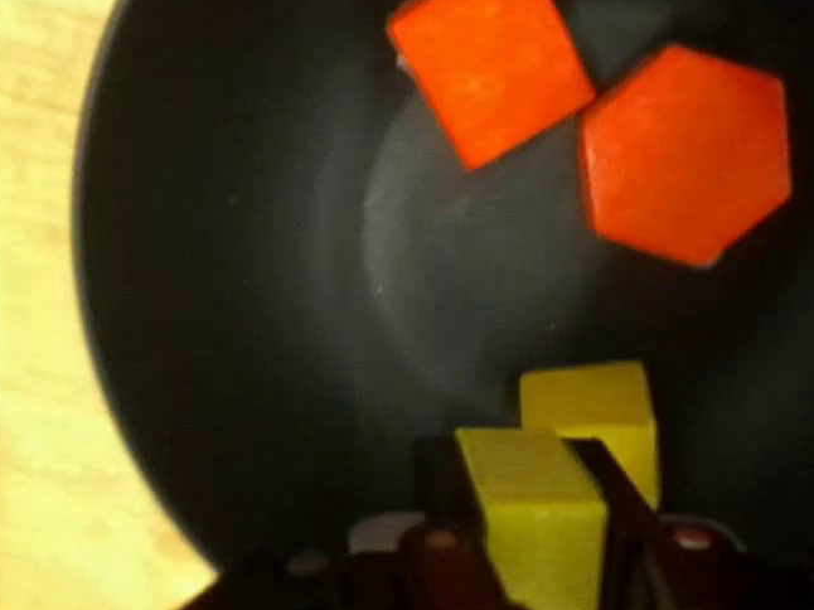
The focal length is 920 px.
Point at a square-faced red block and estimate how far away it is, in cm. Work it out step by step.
Pixel: (492, 67)
Edge pixels: (424, 95), (559, 17)
Size in the image = sqrt((559 - 424)^2 + (95 - 17)^2) = 156 px
Actual size ≈ 2.7 cm
Depth = focal length * actual size / size in the image = 920 * 2.7 / 156 = 15.9 cm
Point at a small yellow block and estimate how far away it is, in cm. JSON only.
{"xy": [543, 565], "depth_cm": 13.8}
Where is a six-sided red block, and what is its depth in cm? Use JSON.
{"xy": [689, 158], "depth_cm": 17.2}
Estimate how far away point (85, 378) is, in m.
0.240
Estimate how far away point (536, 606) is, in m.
0.139
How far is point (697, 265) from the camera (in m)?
0.197
